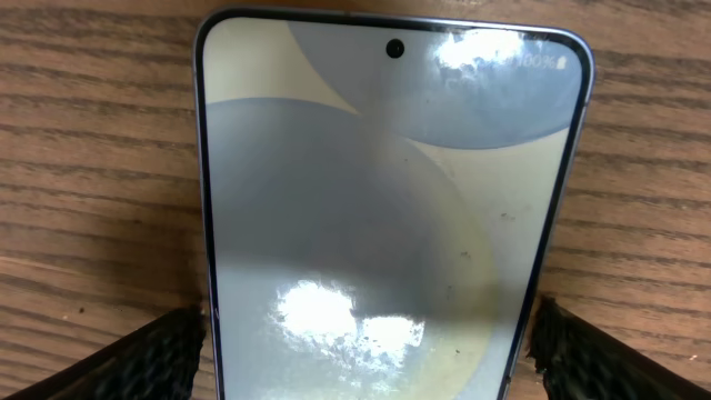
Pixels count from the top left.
**Question:** Is the separation between the phone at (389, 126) and the tool tip below 0.091 metres?
**Answer:** Yes

